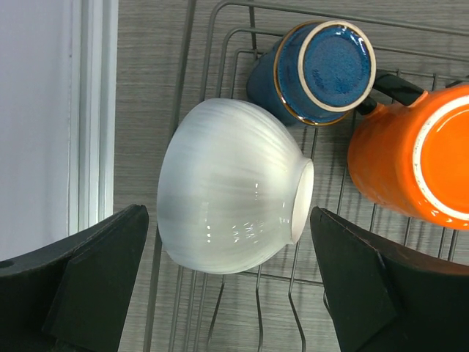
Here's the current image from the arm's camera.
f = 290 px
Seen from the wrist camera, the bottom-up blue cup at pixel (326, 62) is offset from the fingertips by 55 mm right.
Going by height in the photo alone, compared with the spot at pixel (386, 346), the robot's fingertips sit higher.
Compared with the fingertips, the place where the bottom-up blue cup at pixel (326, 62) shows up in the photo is higher.
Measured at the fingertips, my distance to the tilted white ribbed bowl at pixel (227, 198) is 8 mm.
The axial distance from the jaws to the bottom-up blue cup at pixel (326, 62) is 71 mm.
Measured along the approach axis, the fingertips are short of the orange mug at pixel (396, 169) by 26 mm.
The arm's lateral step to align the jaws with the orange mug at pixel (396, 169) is 96 mm right.
